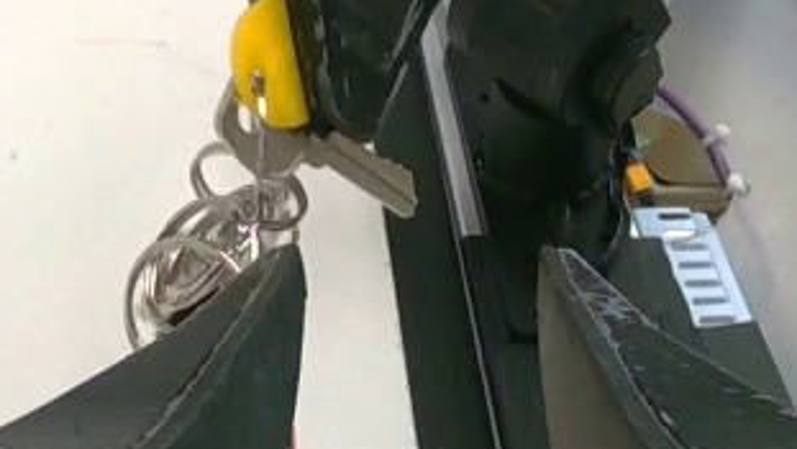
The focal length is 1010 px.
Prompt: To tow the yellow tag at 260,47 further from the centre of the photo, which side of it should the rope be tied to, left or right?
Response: left

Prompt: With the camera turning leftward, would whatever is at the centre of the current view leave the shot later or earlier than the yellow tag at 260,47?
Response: earlier

